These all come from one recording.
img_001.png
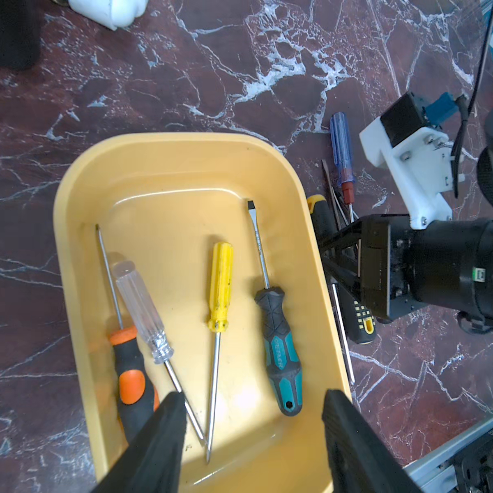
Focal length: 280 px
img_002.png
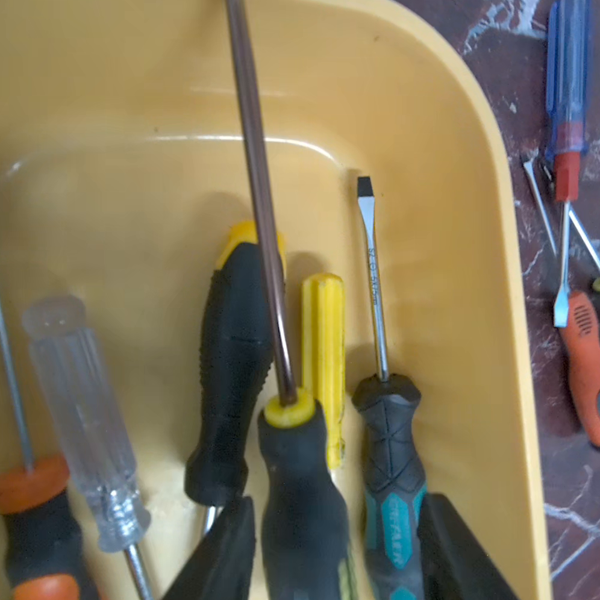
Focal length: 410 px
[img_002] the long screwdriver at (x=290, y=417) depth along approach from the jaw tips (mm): 14
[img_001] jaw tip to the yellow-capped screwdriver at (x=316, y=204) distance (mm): 226
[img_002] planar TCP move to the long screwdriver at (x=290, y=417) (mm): 11 to the left, 14 up
